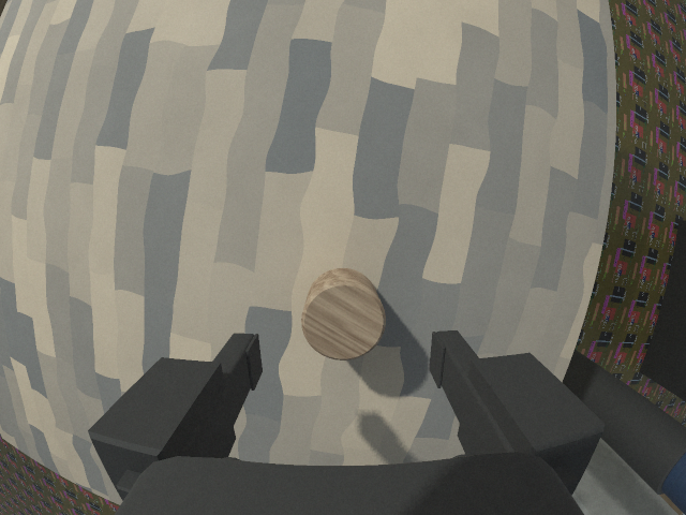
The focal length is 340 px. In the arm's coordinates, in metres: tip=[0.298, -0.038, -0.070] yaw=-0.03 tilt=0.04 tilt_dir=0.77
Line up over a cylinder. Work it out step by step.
Cylinder: pixel (343, 314)
Going straight down, the gripper lands at: (344, 331)
Gap right in the picture ≈ 0.000 m
Gap up in the picture ≈ 0.008 m
Picture right, in the arm's axes = (cos(yaw), sin(yaw)) = (cos(-0.03), sin(-0.03)) = (1.000, -0.030)
Picture up, in the arm's axes = (-sin(yaw), cos(yaw)) = (0.030, 1.000)
Move = gap right × picture right + gap up × picture up = 0.000 × (1.000, -0.030) + 0.008 × (0.030, 1.000) = (0.000, 0.008) m
Goal = tip + move = (0.298, -0.038) + (0.000, 0.008) = (0.298, -0.030) m
Length of the move = √(0.000² + 0.008²) = 0.008 m
Lined up before the move (within 0.02 m)? 0.008 < 0.02, so yes
